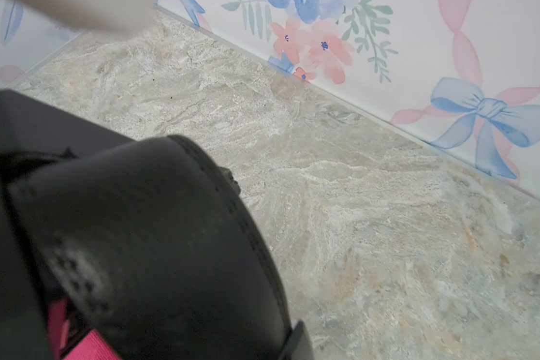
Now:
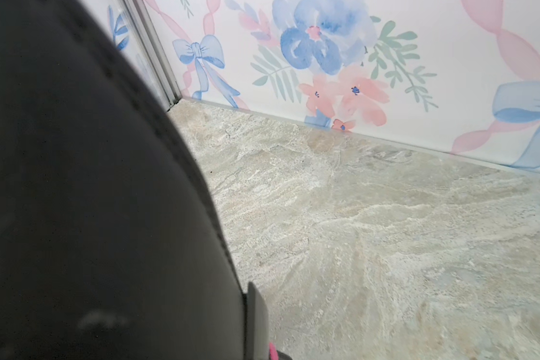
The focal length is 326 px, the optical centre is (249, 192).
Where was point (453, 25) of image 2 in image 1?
[424, 13]
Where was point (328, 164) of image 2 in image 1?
[288, 113]
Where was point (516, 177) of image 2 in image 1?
[432, 155]
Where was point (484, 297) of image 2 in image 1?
[393, 247]
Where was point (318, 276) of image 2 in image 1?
[271, 217]
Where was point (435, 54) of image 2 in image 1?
[402, 35]
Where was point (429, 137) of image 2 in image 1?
[376, 105]
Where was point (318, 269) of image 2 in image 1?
[271, 211]
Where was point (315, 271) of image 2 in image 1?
[269, 212]
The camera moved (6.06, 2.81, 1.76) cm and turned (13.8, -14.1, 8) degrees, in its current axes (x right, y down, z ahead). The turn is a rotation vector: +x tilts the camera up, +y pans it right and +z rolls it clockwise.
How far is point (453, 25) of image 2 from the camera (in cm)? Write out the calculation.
In image 1: (424, 13)
Lens distortion: small, but non-square pixels can throw off triangulation
Depth by eye ≈ 36.5 cm
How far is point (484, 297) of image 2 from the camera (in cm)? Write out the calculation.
In image 1: (393, 247)
Lens distortion: small, but non-square pixels can throw off triangulation
Depth by eye ≈ 30.9 cm
